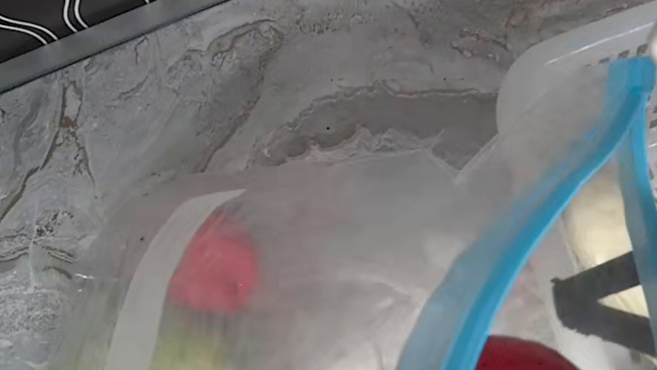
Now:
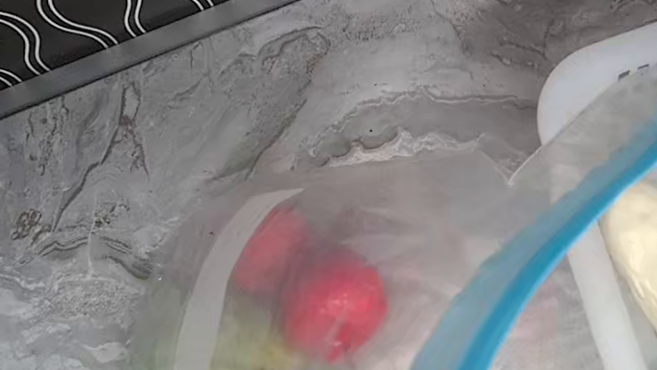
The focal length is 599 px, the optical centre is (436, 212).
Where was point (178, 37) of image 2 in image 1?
[123, 32]
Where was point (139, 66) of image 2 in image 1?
[80, 63]
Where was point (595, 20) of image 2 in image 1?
[556, 10]
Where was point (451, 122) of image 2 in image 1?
[411, 118]
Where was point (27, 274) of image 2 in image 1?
out of view
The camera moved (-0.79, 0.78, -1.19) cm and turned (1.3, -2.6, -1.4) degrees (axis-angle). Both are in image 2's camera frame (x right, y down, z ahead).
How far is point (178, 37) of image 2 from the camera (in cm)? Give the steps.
In image 1: (123, 32)
Lens distortion: small, but non-square pixels can throw off triangulation
Depth: about 47.4 cm
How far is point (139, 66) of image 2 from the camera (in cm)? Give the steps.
In image 1: (80, 63)
Lens distortion: small, but non-square pixels can throw off triangulation
Depth: about 45.3 cm
